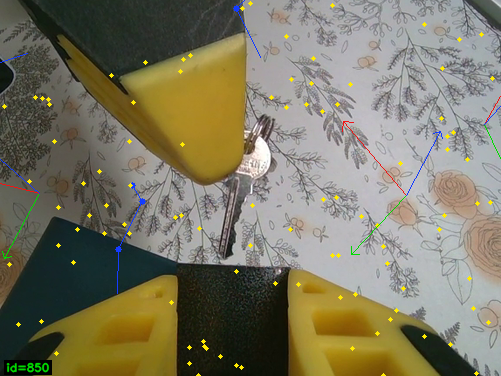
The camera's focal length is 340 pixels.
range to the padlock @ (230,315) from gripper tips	0.4 inches.
